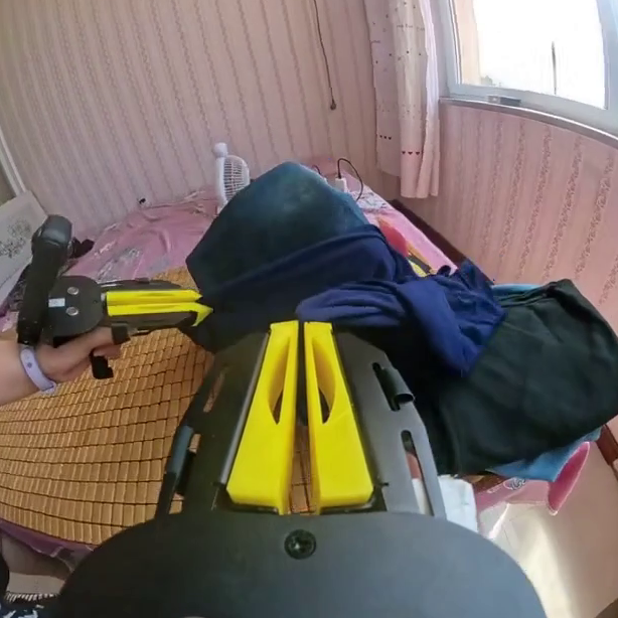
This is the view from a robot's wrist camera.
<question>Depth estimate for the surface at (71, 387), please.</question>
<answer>approx. 0.505 m</answer>
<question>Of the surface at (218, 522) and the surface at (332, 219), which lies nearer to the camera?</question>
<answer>the surface at (218, 522)</answer>
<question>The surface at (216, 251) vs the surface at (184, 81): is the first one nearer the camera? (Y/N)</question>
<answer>Y</answer>
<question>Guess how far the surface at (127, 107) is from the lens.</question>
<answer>approx. 1.237 m</answer>
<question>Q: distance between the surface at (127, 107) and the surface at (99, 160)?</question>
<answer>approx. 0.394 m</answer>
